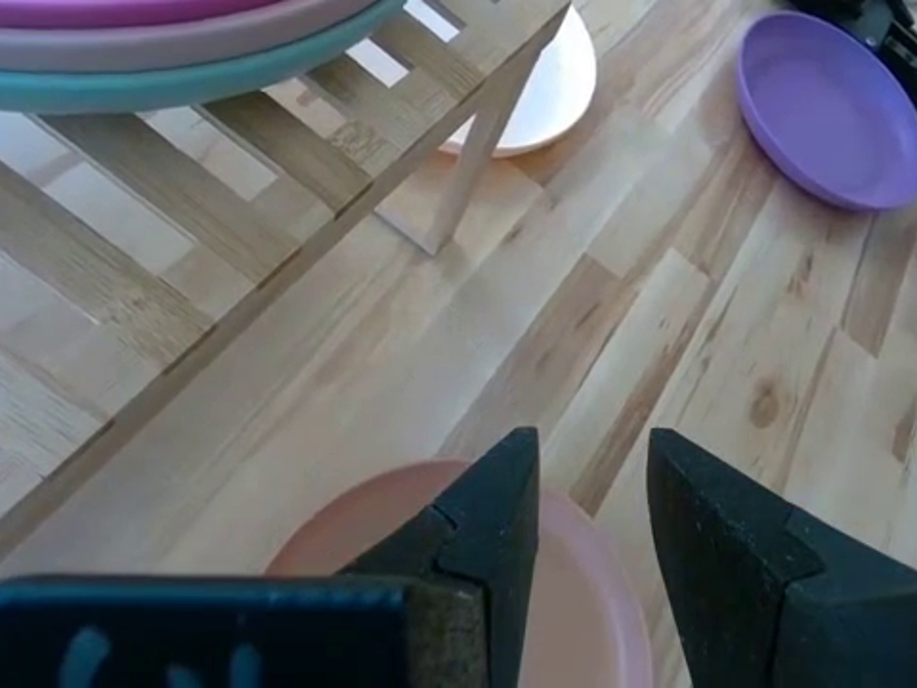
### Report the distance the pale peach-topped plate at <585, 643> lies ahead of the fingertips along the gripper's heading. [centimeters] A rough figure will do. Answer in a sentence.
Ignoring sideways offset, the pale peach-topped plate at <585, 643> is ahead of the fingertips along the tool axis by 14 centimeters.

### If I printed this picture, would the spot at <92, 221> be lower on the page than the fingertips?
No.

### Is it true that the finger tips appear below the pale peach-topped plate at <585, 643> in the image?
No.

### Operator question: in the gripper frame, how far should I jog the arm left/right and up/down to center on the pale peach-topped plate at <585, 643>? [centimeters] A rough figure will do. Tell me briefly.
You'd move 1 centimeter to the right and 19 centimeters down.

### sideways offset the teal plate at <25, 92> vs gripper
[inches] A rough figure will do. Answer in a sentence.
Compared with the fingertips, the teal plate at <25, 92> sits off to the side by 4 inches to the left.

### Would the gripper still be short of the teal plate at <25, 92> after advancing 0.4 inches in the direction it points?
yes

